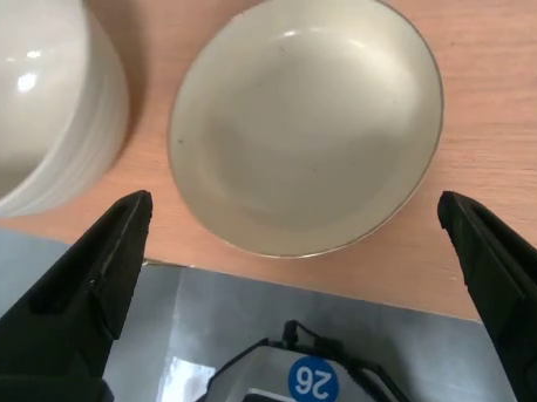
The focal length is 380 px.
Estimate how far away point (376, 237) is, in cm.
20.7
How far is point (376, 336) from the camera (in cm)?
90.2
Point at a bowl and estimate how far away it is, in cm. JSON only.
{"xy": [7, 106], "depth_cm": 27.9}
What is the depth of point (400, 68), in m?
0.20
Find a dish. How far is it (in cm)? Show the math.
Pixel: (305, 123)
Endpoints: (169, 128), (441, 128)
Size in the image = 441 - 169 = 272 px
Physical size ~ 15.2 cm
Distance from the camera = focal length * physical size / size in the image = 380 * 15.2 / 272 = 21.2 cm
